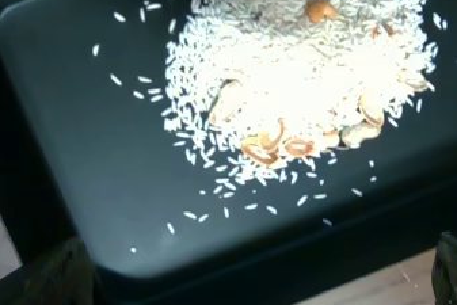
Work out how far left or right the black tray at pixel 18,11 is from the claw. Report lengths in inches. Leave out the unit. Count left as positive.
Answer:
4.6
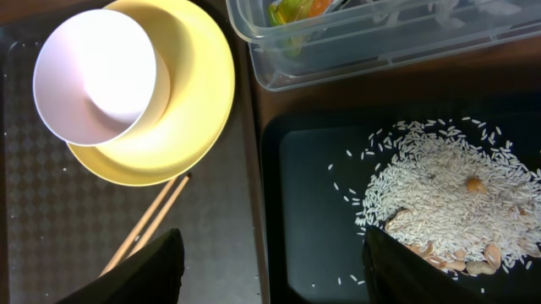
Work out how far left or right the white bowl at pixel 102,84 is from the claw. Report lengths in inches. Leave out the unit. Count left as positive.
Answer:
6.7
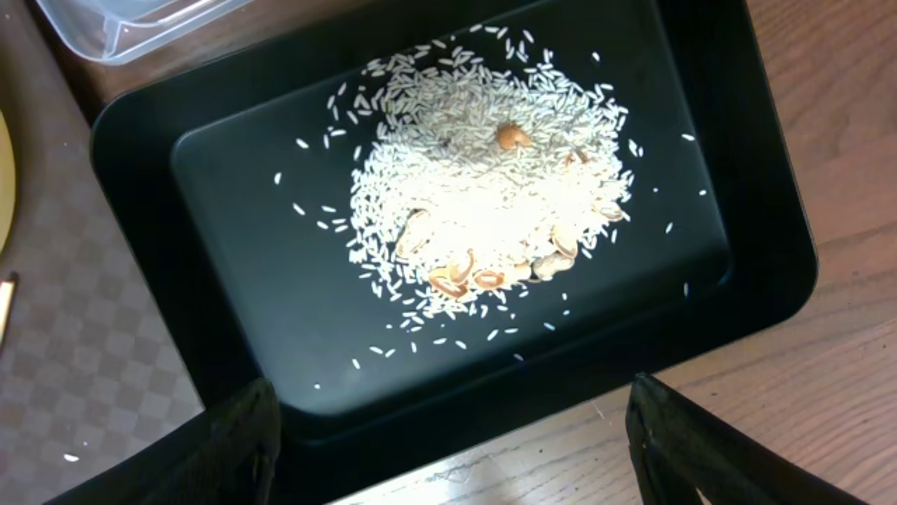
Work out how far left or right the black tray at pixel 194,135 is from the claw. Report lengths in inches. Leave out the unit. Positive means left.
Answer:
4.7
